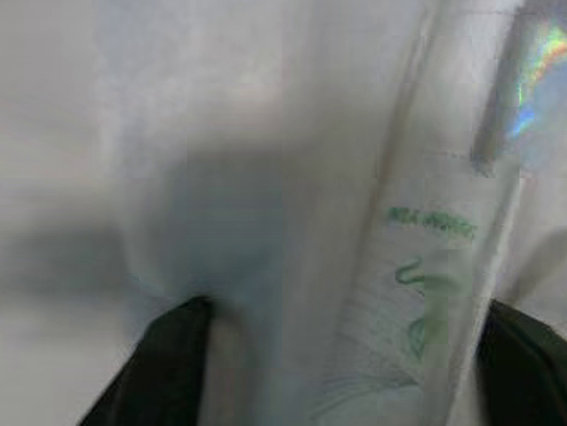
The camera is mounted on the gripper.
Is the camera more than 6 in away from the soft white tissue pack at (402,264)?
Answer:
no
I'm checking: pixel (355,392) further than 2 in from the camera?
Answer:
yes
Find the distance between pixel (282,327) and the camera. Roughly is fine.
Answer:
4 in
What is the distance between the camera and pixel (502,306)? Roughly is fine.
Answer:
3 in
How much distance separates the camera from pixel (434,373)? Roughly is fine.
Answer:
4 in
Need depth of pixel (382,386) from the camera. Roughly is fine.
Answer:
4 in
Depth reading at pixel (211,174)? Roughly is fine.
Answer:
4 in
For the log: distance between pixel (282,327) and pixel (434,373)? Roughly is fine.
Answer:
1 in
